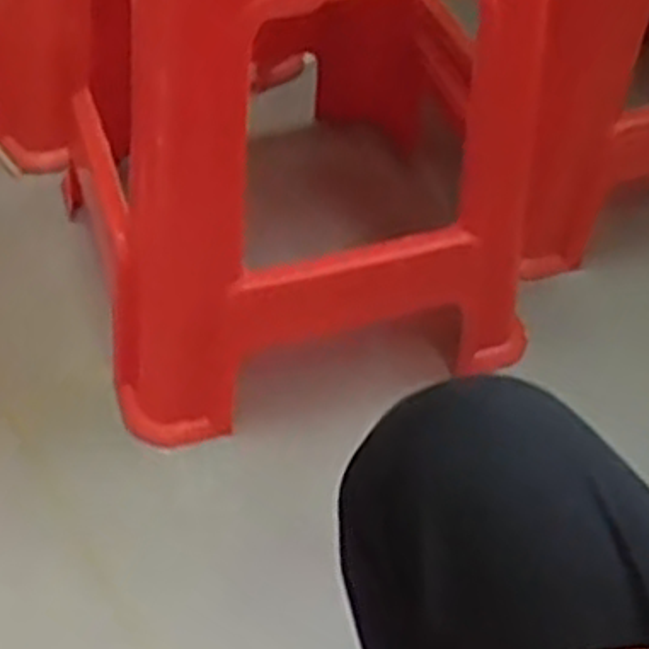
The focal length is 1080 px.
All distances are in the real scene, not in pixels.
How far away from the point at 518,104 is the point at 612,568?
43.8cm

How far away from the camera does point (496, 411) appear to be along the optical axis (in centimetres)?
46.8

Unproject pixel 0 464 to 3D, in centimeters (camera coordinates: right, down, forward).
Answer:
(-26.0, 11.2, 86.8)

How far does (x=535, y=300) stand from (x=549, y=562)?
624mm

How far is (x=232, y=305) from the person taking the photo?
808 mm

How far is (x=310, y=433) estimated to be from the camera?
902 mm

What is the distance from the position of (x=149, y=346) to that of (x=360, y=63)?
0.416 metres

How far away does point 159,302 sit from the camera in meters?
0.829

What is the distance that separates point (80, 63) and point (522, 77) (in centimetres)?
43.9

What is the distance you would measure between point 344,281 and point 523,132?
0.177m

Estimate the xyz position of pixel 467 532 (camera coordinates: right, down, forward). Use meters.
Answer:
(0.058, 0.084, 0.456)

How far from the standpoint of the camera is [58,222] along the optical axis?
1.036m

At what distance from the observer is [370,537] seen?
1.548 feet

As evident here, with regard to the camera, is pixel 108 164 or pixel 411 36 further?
pixel 411 36

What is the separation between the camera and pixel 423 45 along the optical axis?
102.3 centimetres

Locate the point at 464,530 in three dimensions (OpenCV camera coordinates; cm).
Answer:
(5.6, 8.3, 45.6)

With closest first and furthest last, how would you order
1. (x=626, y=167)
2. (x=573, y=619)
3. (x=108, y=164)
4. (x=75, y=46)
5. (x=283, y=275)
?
(x=573, y=619), (x=283, y=275), (x=108, y=164), (x=75, y=46), (x=626, y=167)

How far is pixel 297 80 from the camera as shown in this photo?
1.237m

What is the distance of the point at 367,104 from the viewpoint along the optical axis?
3.814ft

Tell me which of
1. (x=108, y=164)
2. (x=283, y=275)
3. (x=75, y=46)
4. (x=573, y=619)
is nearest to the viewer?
(x=573, y=619)

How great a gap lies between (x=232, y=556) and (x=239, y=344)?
0.162 meters

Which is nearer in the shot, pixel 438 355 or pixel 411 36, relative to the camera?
pixel 438 355

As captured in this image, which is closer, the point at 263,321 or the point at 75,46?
the point at 263,321
